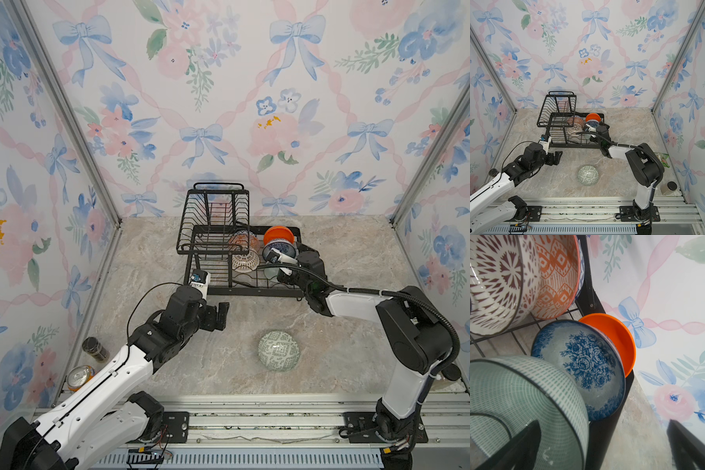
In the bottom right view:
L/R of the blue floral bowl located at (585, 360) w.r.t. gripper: left
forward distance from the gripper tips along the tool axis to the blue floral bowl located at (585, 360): 10.7 cm
